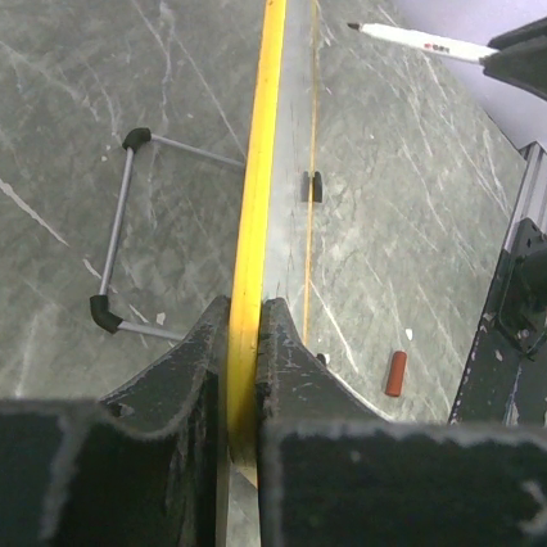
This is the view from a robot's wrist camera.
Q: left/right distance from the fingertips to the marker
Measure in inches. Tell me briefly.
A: My estimate is 4.4 inches right.
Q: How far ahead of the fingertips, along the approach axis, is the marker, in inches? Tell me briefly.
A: Looks like 7.9 inches.
